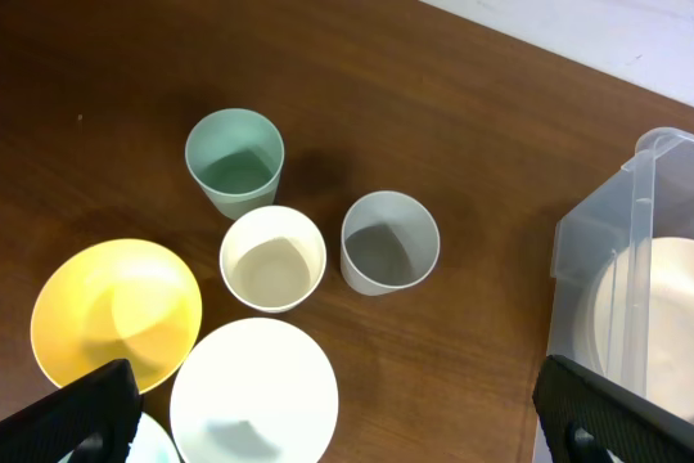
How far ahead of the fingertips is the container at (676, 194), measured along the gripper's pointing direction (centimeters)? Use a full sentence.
For the fingertips to be even with the container at (676, 194), the arm must advance 26.9 cm.
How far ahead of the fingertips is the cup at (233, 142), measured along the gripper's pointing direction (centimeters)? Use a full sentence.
For the fingertips to be even with the cup at (233, 142), the arm must advance 29.7 cm.
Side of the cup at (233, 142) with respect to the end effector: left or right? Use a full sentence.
For alignment with the cup at (233, 142), the direction of travel is left.
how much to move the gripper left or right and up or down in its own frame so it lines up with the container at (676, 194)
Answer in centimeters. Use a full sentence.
Move the gripper 29.3 cm to the right and 5.7 cm down.
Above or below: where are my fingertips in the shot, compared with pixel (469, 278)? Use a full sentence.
The fingertips appear below pixel (469, 278) in the shot.
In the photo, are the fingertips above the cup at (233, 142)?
No.
